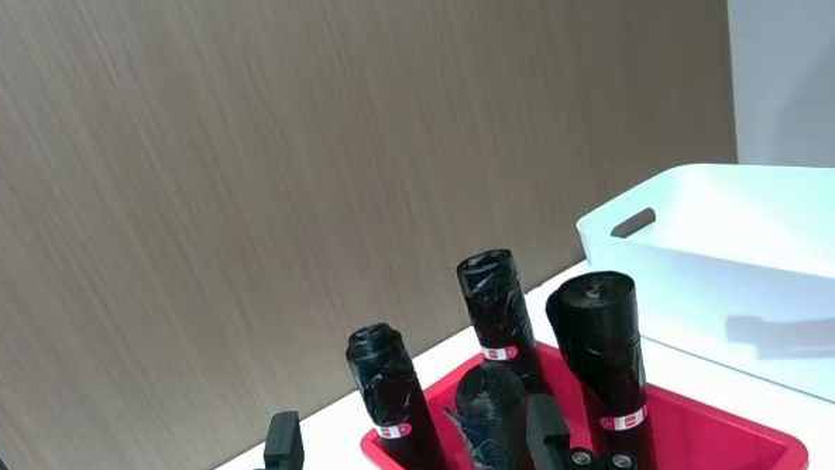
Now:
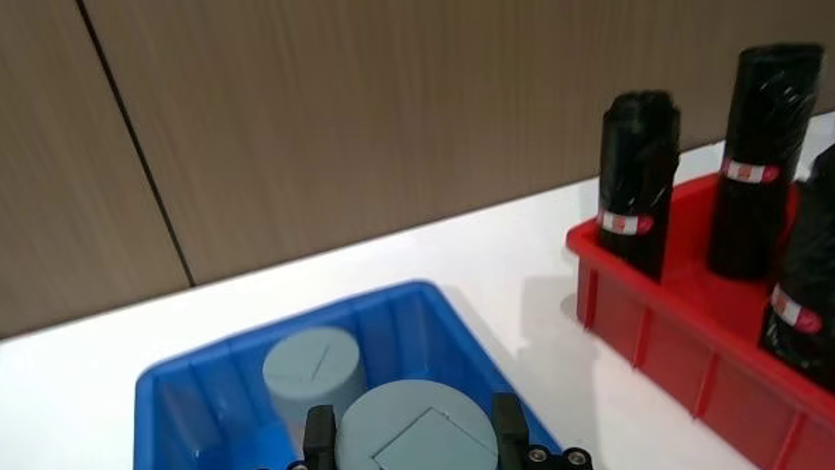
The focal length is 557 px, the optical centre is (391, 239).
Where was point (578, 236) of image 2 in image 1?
[369, 442]
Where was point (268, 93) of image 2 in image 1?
[104, 363]
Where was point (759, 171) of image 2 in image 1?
[502, 352]
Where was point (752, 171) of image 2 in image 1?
[497, 352]
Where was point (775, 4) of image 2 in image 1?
[533, 179]
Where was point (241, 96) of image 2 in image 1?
[79, 372]
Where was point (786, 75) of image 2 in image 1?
[486, 283]
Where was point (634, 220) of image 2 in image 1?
[394, 428]
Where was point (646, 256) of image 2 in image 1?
[418, 452]
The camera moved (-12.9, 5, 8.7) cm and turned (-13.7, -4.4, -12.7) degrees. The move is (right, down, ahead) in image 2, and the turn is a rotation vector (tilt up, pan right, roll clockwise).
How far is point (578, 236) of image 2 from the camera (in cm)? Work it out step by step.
Same point in image 1: (369, 442)
Lens distortion: small
Without the rotation = (369, 442) rotated by (13.7, 4.4, 12.7) degrees = (384, 297)
Shift in x = 384 - 578 = -194 px
Pixels from centre = 384 - 391 = -7 px
Depth = (focal length * move right - pixels from centre * move ahead) / shift = (557 * (-12.9) - (-7) * 8.7) / (-194) = (-7185.3 - (-60.9)) / (-194) = -7124.4 / (-194) = 36.7 cm
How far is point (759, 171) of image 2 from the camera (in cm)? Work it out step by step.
Same point in image 1: (502, 352)
Lens distortion: small
Without the rotation = (502, 352) rotated by (13.7, 4.4, 12.7) degrees = (531, 245)
Shift in x = 531 - 759 = -228 px
Pixels from centre = 531 - 391 = 140 px
Depth = (focal length * move right - pixels from centre * move ahead) / shift = (557 * (-12.9) - 140 * 8.7) / (-228) = (-7185.3 - 1218) / (-228) = -8403.3 / (-228) = 36.9 cm
